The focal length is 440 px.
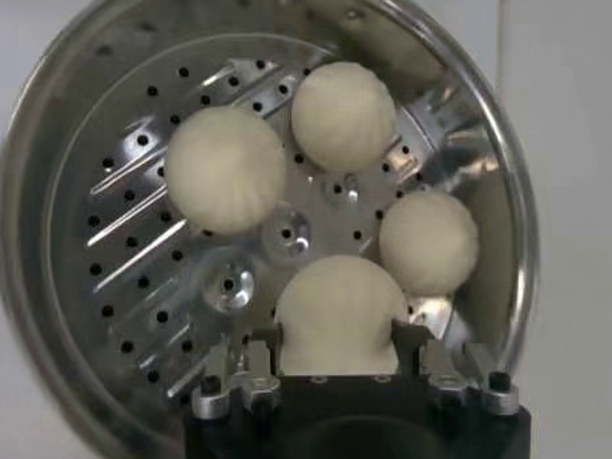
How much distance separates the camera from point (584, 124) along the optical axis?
478 millimetres

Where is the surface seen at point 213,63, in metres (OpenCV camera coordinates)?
(-0.062, -0.112, 0.299)

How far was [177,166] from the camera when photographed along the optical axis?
0.239 meters

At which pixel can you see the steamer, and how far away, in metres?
(64, 249), 0.248 metres

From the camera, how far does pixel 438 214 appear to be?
0.930ft

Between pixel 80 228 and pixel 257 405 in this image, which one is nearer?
pixel 257 405

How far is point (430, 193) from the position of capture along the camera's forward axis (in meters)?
0.300

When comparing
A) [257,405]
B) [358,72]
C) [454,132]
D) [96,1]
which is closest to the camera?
[257,405]

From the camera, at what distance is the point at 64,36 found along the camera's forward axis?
0.664ft

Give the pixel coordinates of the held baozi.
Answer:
[341,314]

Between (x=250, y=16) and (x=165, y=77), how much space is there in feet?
0.230

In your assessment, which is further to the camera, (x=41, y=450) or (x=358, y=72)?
(x=41, y=450)

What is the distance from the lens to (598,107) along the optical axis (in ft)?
1.584

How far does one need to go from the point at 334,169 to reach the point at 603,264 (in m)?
0.369

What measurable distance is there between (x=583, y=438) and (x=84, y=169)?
1.685 ft

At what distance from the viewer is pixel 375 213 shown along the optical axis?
0.321 m

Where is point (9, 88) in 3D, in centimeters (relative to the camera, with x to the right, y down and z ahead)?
(-26.5, -12.6, 40.3)

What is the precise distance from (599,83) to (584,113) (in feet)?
0.141

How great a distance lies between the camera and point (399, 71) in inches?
12.37
